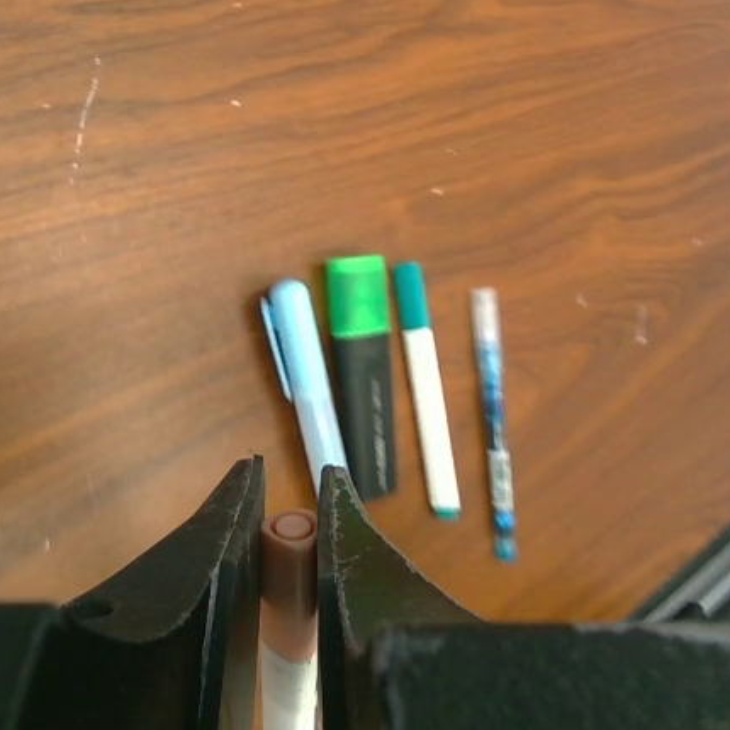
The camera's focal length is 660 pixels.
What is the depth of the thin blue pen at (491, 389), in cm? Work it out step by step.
Physical size ≈ 14.2 cm
Edges: (483, 288), (506, 561)
Size in pixels = √((506 - 483)² + (561 - 288)²) = 274 px
Distance from the camera = focal length · physical size / size in pixels = 660 · 14.2 / 274 = 34.2 cm
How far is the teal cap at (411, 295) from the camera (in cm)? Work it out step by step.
Physical size ≈ 3.0 cm
Edges: (406, 262), (416, 329)
Size in pixels = √((416 - 406)² + (329 - 262)²) = 68 px
Distance from the camera = focal length · physical size / size in pixels = 660 · 3.0 / 68 = 29.1 cm
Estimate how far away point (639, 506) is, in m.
0.418
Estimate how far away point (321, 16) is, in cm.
27.3
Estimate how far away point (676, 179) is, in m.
0.420
